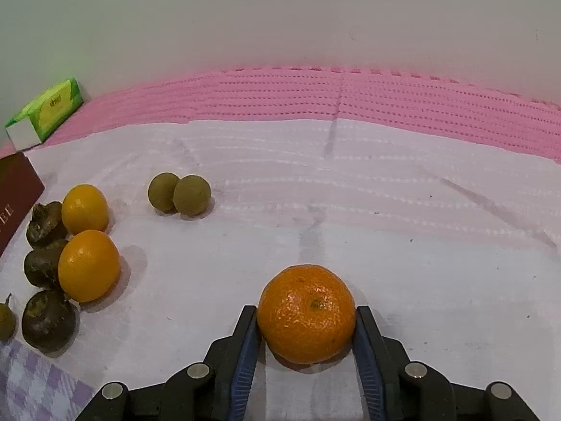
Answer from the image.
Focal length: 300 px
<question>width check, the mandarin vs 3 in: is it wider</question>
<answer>no</answer>
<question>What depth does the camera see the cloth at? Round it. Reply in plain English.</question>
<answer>The camera is 6 in from the cloth.</answer>
